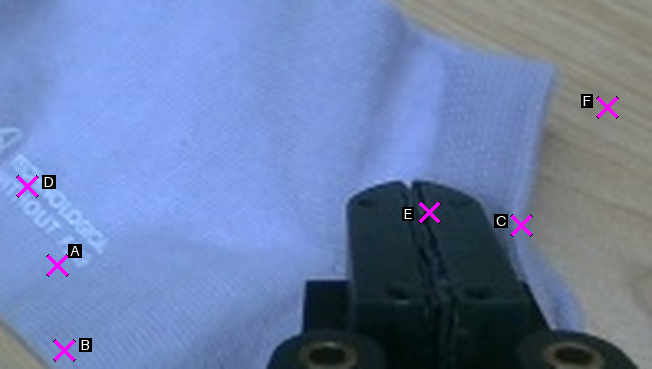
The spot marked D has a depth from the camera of 5.4 inches.
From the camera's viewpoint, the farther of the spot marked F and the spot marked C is the spot marked F.
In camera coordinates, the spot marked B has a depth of 4.8 inches.
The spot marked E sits 3.6 inches from the camera.
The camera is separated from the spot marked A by 5.1 inches.
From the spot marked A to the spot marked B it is 0.6 inches.
